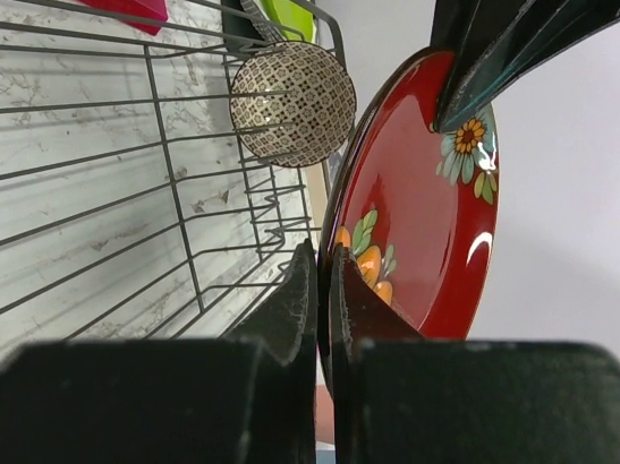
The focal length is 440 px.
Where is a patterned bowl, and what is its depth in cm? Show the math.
Position in the image: (292, 106)
Opposite edges: (260, 51), (326, 158)
Size in pixels = √((326 - 260)² + (158 - 51)²) = 126 px
Real size ≈ 11.5 cm
Distance from the camera = focal length × real size / size in pixels = 440 × 11.5 / 126 = 40.2 cm
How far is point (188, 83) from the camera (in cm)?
39.3
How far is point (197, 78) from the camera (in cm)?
40.7
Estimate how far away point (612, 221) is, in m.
0.684
